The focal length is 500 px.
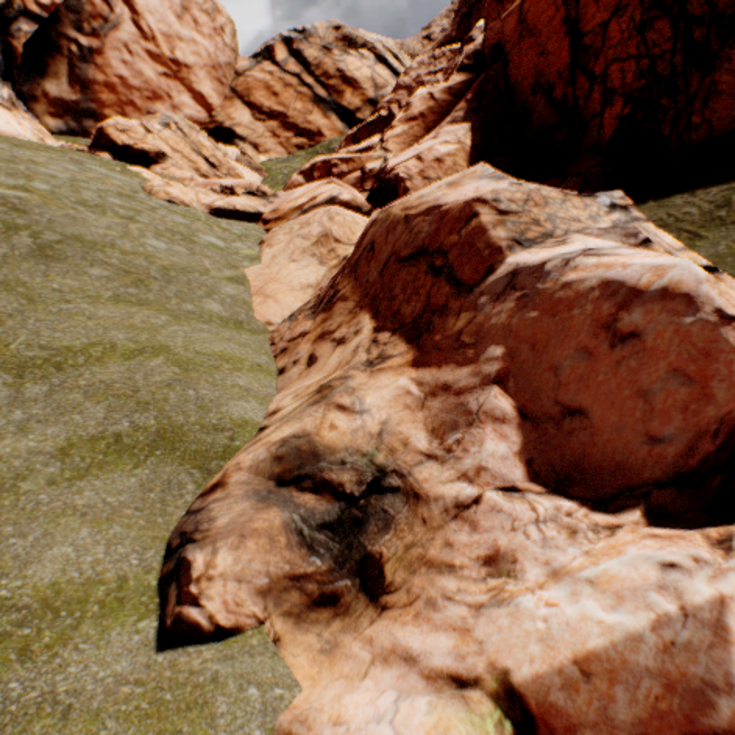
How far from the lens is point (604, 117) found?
2293 centimetres

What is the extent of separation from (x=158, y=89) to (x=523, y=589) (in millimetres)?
47202

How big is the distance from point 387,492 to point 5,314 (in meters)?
10.2

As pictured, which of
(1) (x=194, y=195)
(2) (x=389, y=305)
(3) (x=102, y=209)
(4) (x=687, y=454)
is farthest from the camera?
(1) (x=194, y=195)

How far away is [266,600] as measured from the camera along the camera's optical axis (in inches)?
296

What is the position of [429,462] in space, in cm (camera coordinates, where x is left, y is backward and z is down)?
(-108, -835, 159)

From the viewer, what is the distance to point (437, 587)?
6.99 metres

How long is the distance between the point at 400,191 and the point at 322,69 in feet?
104

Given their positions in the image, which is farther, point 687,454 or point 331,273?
point 331,273

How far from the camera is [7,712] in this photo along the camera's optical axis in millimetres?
5913

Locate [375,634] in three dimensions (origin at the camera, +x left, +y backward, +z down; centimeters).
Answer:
(-14, -698, 369)

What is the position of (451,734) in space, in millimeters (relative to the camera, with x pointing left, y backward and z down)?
(-904, -5237, 3833)

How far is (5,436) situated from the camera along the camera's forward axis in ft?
31.0

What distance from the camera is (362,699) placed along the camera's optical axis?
5913 mm

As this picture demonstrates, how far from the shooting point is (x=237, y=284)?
17.8 meters

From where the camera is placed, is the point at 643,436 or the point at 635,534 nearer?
the point at 635,534

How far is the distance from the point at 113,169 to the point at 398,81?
30808 millimetres

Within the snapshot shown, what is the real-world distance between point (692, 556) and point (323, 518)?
17.1 feet

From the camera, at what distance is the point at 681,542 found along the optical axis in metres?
5.73

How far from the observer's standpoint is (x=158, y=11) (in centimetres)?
4099

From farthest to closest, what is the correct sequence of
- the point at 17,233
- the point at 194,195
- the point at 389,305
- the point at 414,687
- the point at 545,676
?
the point at 194,195 > the point at 17,233 > the point at 389,305 > the point at 414,687 > the point at 545,676

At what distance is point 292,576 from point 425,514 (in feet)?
7.38
